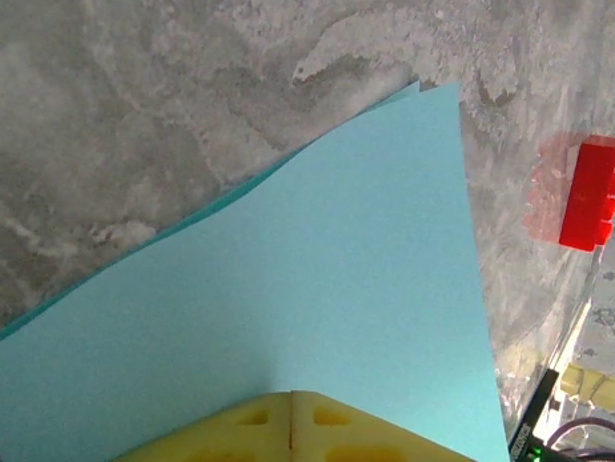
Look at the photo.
### The spot at pixel [208, 111] or the spot at pixel [364, 241]: which one is nearer the camera?
The spot at pixel [208, 111] is closer to the camera.

### The spot at pixel [479, 188]: how much farther than the spot at pixel [352, 43]?
The spot at pixel [479, 188] sits 7.9 centimeters further back.

### Tell me the distance from the viewpoint to the spot at pixel [466, 257].
Maybe 13.7 centimeters.

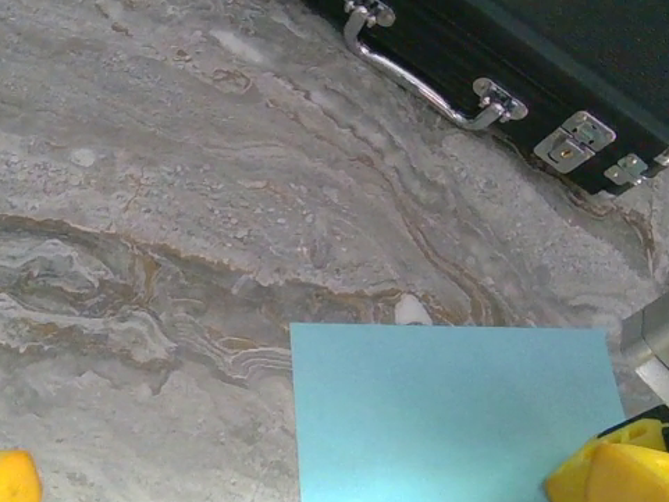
### The spot at pixel [433, 296]: how much farther than the spot at pixel [88, 271]?
The spot at pixel [433, 296] sits 6.4 centimeters further back.

### Tell me the distance from the viewpoint to the spot at pixel [465, 266].
Maybe 31.4 centimeters.

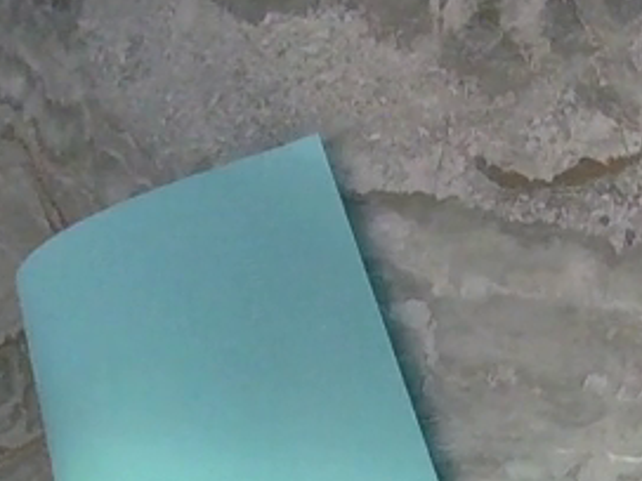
### Tell me the distance from the viewpoint to the spot at pixel [459, 449].
Maybe 20.6 centimeters.

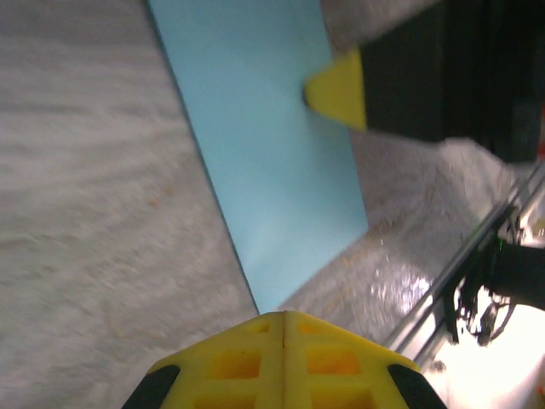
### Tell me the distance from the viewpoint to the spot at pixel [179, 156].
Maybe 13.6 centimeters.

